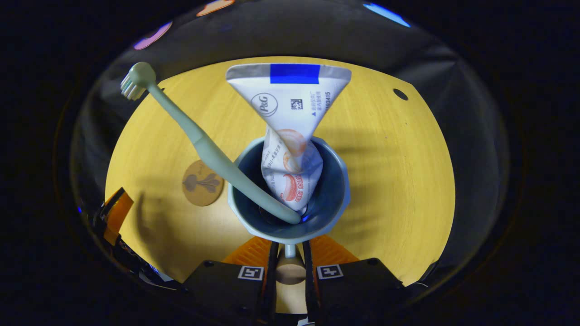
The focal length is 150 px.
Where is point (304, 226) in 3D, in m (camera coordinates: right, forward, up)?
(0.010, 0.095, -0.048)

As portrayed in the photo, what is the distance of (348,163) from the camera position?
199 millimetres

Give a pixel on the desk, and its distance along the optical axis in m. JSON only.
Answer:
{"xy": [384, 149], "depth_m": 0.209}

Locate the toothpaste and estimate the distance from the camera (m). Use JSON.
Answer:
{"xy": [290, 131], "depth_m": 0.065}

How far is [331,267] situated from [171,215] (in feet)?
0.81

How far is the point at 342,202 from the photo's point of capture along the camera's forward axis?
7.6 centimetres

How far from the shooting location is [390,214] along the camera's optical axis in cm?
17.5

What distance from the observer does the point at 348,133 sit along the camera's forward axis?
0.21 m

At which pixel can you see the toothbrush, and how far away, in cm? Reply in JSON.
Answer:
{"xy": [199, 140], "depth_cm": 5.6}

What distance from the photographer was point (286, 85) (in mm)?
53

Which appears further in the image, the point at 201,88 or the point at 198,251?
the point at 201,88

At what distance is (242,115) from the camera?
223 millimetres

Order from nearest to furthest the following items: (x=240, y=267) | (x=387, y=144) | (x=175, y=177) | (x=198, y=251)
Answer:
(x=240, y=267) < (x=198, y=251) < (x=175, y=177) < (x=387, y=144)

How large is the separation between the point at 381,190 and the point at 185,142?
0.34 meters

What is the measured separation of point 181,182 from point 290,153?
0.687 feet

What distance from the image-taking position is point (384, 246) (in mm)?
158

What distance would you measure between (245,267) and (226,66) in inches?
18.56

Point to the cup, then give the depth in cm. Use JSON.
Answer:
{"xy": [337, 198], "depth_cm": 8.5}

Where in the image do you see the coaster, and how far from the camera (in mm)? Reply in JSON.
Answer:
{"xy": [202, 182], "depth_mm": 187}

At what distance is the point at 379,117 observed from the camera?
0.758ft

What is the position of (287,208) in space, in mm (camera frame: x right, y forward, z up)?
(-2, 97, -33)
